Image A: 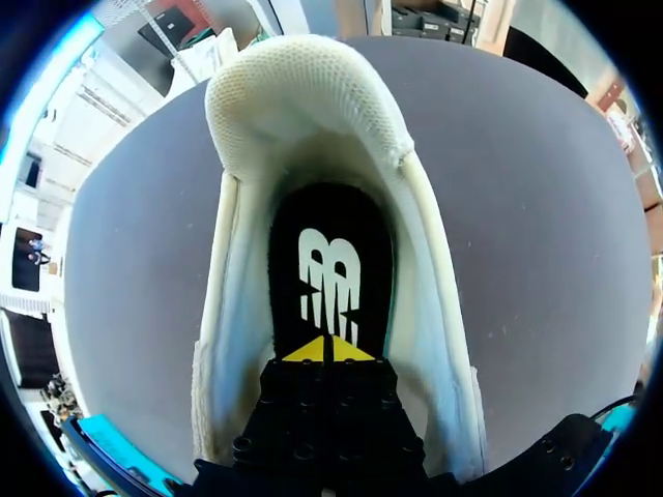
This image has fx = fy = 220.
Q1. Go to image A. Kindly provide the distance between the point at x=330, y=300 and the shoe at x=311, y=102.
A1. 8.3 centimeters

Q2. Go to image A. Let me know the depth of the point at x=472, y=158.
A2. 13.9 centimeters

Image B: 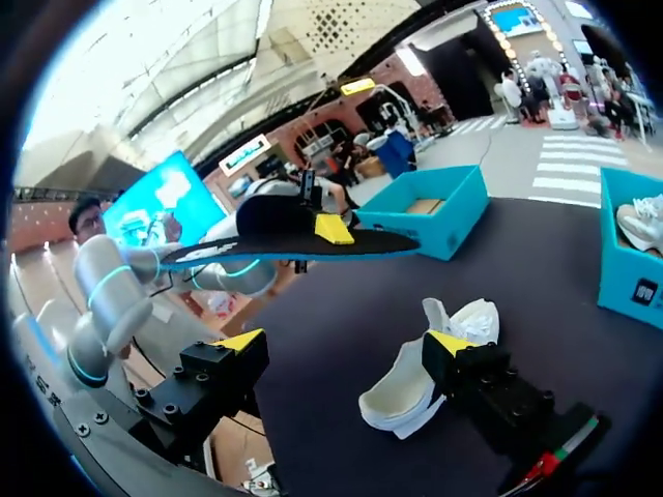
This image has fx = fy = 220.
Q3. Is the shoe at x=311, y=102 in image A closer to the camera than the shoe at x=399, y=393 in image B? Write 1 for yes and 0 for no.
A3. 1

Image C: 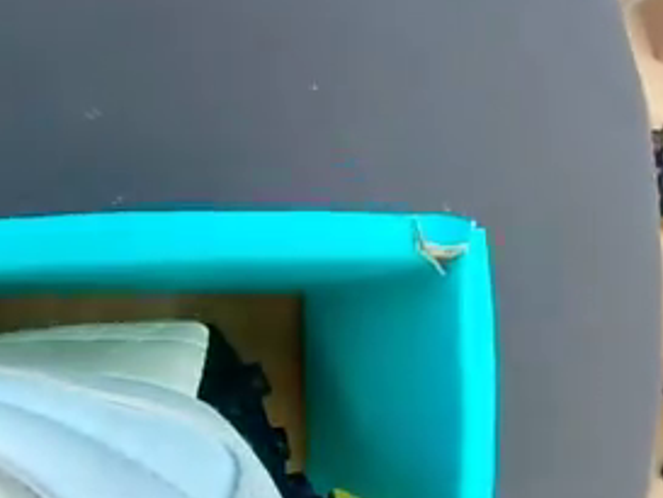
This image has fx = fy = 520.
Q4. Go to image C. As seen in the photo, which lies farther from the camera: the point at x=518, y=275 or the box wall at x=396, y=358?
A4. The point at x=518, y=275

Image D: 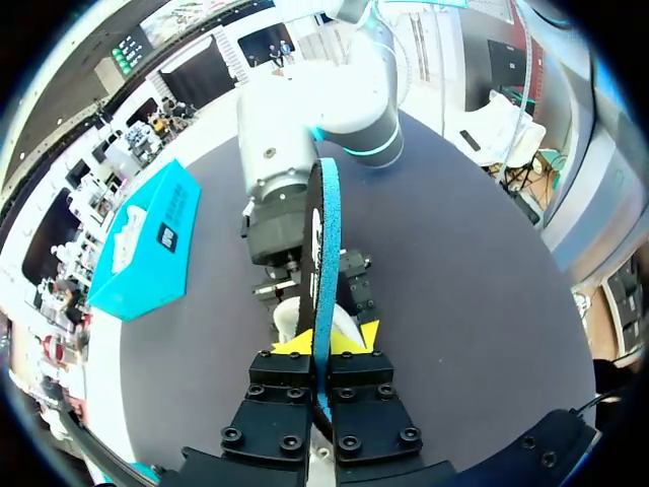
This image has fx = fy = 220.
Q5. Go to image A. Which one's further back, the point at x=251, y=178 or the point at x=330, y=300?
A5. The point at x=330, y=300

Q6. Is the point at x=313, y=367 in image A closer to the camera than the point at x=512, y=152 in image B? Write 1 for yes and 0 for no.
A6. 1

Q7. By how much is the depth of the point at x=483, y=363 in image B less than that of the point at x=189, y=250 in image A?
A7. 10.7 centimeters

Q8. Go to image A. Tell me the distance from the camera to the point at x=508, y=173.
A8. 13.1 centimeters

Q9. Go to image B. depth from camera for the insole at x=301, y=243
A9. 18.3 centimeters

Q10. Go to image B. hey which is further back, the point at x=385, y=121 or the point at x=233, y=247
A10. The point at x=385, y=121

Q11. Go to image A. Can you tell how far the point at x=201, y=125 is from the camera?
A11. 19.9 centimeters

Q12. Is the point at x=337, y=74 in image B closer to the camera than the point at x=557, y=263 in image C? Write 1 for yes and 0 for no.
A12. 0

